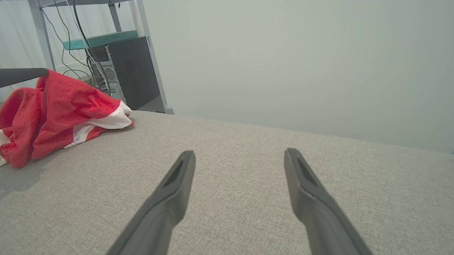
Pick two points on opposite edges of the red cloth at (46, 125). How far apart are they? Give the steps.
Real size ≈ 10.5 cm
Endpoints: (32, 88), (56, 149)
Apparent size = √((56 - 32)² + (149 - 88)²) = 66 px
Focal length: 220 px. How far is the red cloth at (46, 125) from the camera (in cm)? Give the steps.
Depth = focal length · real size / apparent size = 220 · 10.5 / 66 = 35.0 cm
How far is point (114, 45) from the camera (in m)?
1.338
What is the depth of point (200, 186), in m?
0.255
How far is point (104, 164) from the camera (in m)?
0.314
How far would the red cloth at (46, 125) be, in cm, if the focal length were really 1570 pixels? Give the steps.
Depth = focal length · real size / apparent size = 1570 · 10.5 / 66 = 249.8 cm
